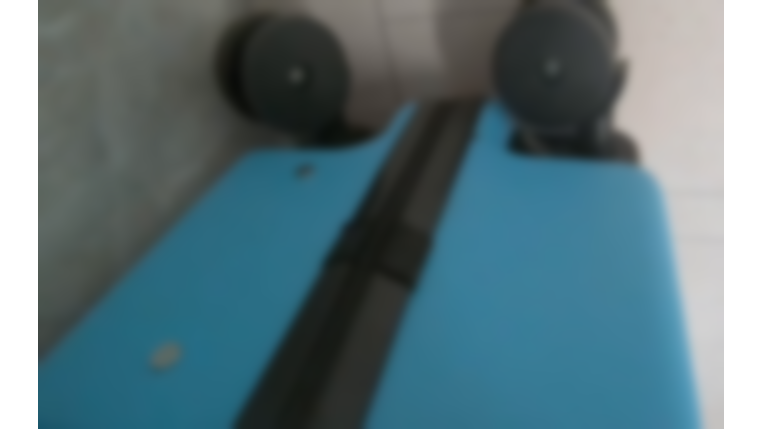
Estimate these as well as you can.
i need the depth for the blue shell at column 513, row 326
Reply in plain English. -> The scene depth at the blue shell at column 513, row 326 is 15.9 cm.
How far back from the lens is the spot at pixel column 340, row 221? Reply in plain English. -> The range from the camera to the spot at pixel column 340, row 221 is 21.1 cm.
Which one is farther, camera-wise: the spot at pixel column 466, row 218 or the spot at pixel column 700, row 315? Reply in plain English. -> Of the spot at pixel column 466, row 218 and the spot at pixel column 700, row 315, the one with the larger depth is the spot at pixel column 700, row 315.
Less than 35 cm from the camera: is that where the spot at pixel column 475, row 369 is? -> yes
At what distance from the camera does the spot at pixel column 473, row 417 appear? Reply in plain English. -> The distance from the camera to the spot at pixel column 473, row 417 comes out to 13.8 cm.
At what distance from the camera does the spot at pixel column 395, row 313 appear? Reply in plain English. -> From where the picture was taken, the spot at pixel column 395, row 313 is about 16.8 cm away.
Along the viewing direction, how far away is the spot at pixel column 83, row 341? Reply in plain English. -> The distance between the lens and the spot at pixel column 83, row 341 is 18.8 cm.
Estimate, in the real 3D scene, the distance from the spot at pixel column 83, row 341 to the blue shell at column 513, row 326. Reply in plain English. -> The actual distance between the spot at pixel column 83, row 341 and the blue shell at column 513, row 326 is close to 14.3 cm.
